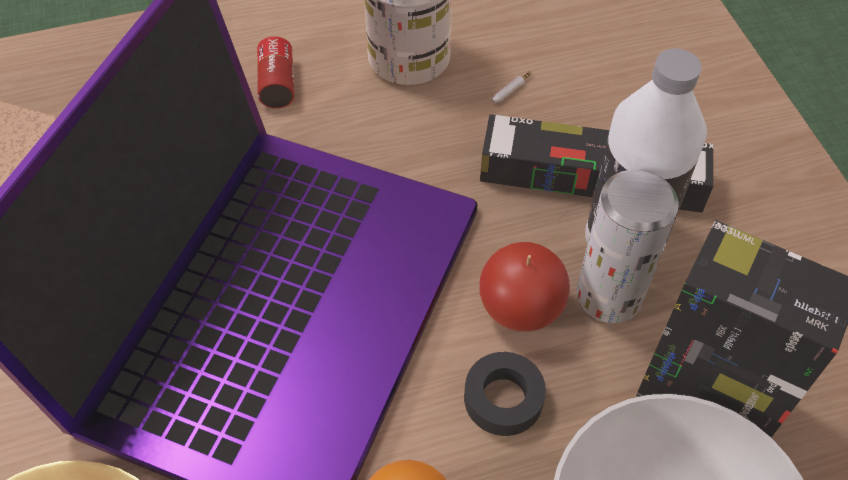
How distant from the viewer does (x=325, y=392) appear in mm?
694

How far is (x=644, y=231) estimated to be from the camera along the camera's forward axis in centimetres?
63.3

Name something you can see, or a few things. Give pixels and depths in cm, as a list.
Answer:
- box (750, 328): 57.1 cm
- can (625, 244): 64.9 cm

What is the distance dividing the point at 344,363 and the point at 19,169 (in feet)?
0.874

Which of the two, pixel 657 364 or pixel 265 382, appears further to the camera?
pixel 265 382

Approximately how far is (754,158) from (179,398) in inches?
20.84

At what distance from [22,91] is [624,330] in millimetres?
590

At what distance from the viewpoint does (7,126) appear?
0.741 meters

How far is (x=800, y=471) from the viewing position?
673mm

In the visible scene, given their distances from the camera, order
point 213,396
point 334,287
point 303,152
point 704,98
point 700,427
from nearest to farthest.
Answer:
point 700,427 < point 213,396 < point 334,287 < point 303,152 < point 704,98

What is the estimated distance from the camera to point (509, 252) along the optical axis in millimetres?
707

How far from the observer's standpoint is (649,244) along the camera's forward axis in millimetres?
647

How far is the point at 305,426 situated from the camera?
67.9cm

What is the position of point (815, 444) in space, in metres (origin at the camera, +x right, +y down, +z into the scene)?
(0.285, 0.149, 0.685)

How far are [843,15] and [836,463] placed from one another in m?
1.459

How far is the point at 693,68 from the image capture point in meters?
0.622

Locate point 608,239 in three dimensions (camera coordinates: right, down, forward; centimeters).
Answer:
(12.9, 0.0, 65.6)
